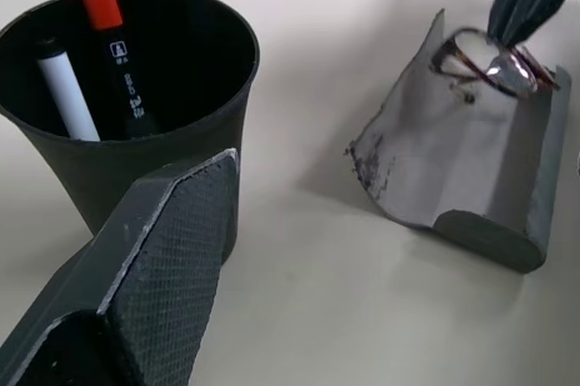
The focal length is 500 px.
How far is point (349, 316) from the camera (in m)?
0.224
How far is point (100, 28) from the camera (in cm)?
17.6
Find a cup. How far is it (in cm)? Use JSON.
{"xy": [164, 26], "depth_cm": 19.9}
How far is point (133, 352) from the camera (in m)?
0.060
